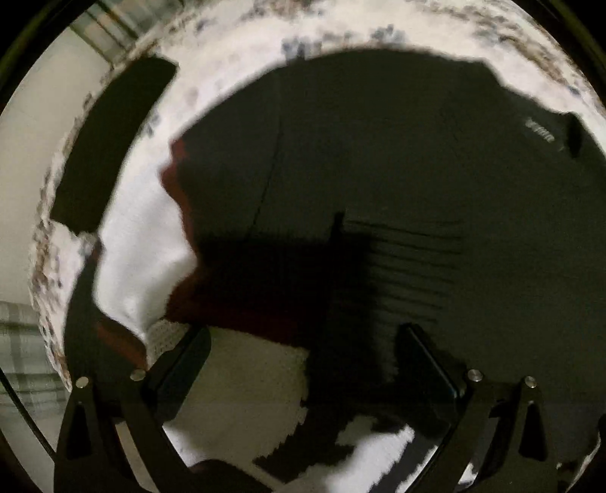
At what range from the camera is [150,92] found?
0.224 m

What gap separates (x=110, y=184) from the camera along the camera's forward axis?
0.210m

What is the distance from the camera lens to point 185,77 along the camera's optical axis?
0.765 ft

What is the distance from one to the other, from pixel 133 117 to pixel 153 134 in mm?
66

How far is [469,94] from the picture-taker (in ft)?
0.371

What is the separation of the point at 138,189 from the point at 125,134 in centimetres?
11.3

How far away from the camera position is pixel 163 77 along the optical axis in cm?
22.9

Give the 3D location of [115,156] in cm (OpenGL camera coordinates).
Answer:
(-24.0, 13.0, -20.9)

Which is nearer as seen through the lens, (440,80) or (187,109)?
(440,80)

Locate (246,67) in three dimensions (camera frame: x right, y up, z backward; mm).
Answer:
(-64, 214, -197)

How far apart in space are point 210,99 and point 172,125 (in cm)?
5.3

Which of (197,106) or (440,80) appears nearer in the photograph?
(440,80)

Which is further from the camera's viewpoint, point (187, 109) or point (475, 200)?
point (187, 109)

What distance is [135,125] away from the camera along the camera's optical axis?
220 mm

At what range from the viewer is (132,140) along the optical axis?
221 millimetres

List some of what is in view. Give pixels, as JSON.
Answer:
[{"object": "black panel", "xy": [436, 171]}, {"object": "floral blanket", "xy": [235, 49]}]

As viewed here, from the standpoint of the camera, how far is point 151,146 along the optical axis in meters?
0.208

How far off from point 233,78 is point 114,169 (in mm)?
184
